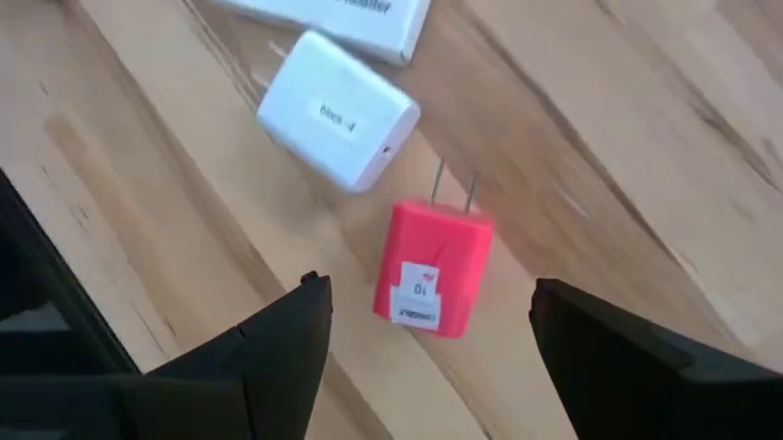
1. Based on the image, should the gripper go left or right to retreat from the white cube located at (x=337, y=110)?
right
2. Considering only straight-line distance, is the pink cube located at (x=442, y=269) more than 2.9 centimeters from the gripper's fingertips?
no
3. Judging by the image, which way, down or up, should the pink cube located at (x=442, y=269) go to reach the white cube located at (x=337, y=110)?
up
